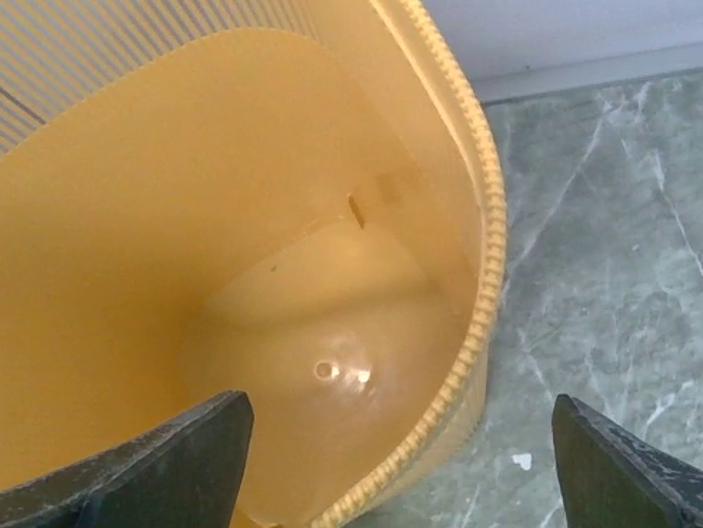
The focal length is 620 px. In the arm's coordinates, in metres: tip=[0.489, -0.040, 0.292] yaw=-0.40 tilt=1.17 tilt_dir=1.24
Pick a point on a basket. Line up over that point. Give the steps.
Basket: pixel (163, 182)
Where the gripper would land: (483, 472)
Offset right in the image ≈ -0.166 m
Offset up in the image ≈ 0.148 m
Image right, in the arm's axes = (cos(yaw), sin(yaw)) = (cos(-0.40), sin(-0.40)) = (0.921, -0.389)
Image up, in the arm's axes = (-sin(yaw), cos(yaw)) = (0.389, 0.921)
Move = offset right × image right + offset up × image up = -0.166 × (0.921, -0.389) + 0.148 × (0.389, 0.921) = (-0.095, 0.201) m
Goal = tip + move = (0.489, -0.040) + (-0.095, 0.201) = (0.394, 0.161) m
Length of the move = √((-0.095)² + 0.201²) = 0.222 m
Already lined up (within 0.02 m)? 0.222 ≥ 0.02, so no
